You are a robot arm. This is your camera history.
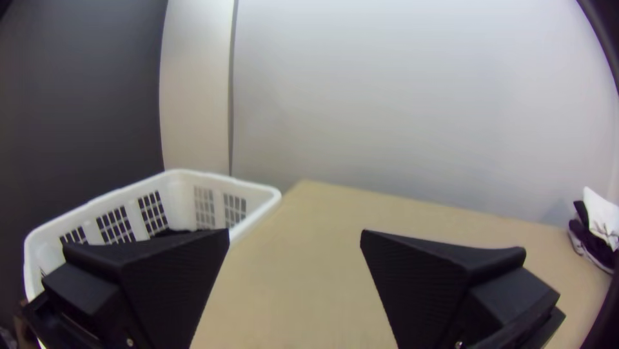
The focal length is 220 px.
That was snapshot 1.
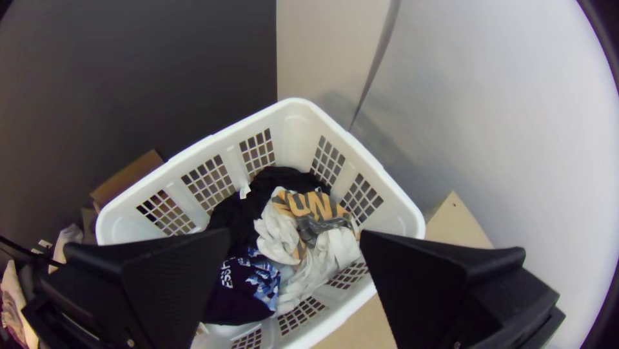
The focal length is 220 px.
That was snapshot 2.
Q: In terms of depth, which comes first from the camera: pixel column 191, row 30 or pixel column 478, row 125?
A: pixel column 478, row 125
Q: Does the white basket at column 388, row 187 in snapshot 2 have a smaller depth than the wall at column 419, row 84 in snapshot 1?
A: yes
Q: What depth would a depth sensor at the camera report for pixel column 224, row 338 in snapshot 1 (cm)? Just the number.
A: 17.6
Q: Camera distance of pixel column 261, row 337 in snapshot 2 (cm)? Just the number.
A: 33.6
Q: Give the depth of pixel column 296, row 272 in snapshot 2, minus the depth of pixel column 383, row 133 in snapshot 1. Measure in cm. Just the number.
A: -13.5
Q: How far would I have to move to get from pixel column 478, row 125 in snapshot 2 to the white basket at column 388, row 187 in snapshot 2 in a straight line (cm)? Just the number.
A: 29.4
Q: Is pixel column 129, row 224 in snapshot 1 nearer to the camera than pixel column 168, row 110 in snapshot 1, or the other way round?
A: pixel column 129, row 224 in snapshot 1
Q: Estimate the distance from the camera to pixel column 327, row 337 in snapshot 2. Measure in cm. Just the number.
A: 27.2
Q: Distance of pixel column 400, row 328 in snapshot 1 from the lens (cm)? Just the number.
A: 6.4
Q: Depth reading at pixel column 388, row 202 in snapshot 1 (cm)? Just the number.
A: 50.3
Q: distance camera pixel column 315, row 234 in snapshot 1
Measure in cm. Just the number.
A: 37.6
